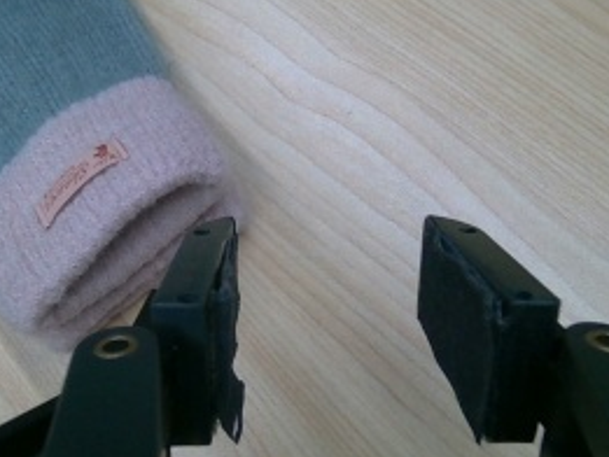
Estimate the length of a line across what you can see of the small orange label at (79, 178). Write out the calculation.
Physical size ≈ 3.2 cm
Edge pixels: (37, 215), (120, 143)
Size in the image = √((120 - 37)² + (215 - 143)²) = 110 px
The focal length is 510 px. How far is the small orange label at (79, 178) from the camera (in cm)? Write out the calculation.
Depth = focal length × physical size / size in the image = 510 × 3.2 / 110 = 14.8 cm
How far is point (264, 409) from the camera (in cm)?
16.2
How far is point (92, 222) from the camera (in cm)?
13.9
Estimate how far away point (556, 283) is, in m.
0.171
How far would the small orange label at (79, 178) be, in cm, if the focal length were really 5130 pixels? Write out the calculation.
Depth = focal length × physical size / size in the image = 5130 × 3.2 / 110 = 149.2 cm
